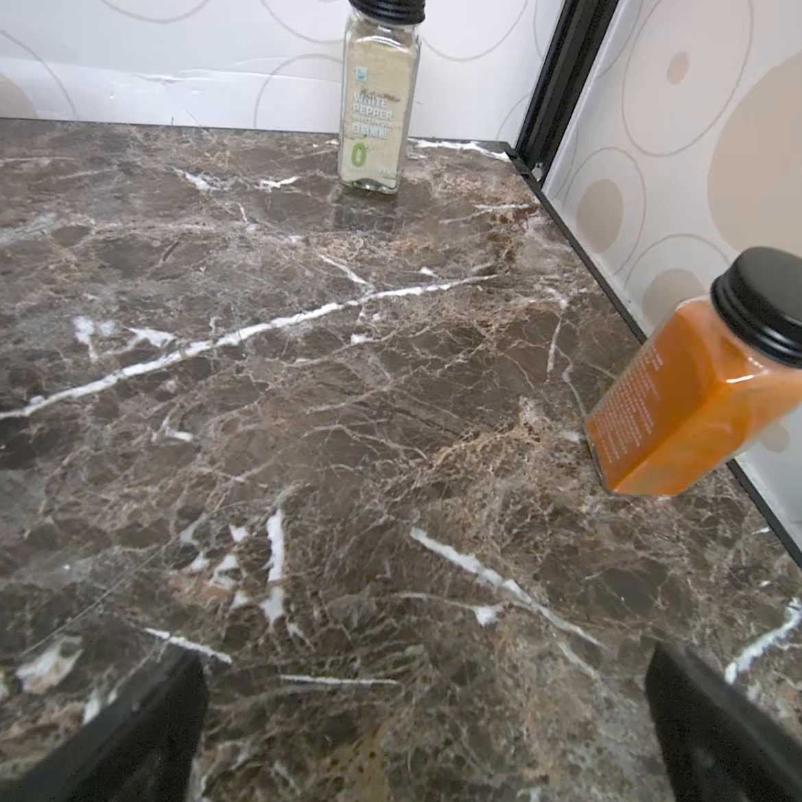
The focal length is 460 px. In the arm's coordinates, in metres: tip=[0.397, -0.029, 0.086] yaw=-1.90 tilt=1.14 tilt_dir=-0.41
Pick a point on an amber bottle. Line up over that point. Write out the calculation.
Amber bottle: at (718, 375)
Spot straight below the gripper: (381, 719)
Offset right in the picture: about 0.103 m
Offset up in the picture: about 0.088 m
Picture right, in the arm's axes = (cos(yaw), sin(yaw)) = (cos(-1.90), sin(-1.90)) = (-0.323, -0.946)
Picture up, in the arm's axes = (-sin(yaw), cos(yaw)) = (0.946, -0.323)
Move = offset right * picture right + offset up * picture up = 0.103 * (-0.323, -0.946) + 0.088 * (0.946, -0.323) = (0.050, -0.126) m
New position = tip + move = (0.397, -0.029) + (0.050, -0.126) = (0.447, -0.155) m
Distance to move = sqrt(0.050^2 + (-0.126)^2) = 0.136 m
Lined up already (within 0.02 m)? 0.136 >= 0.02, so no
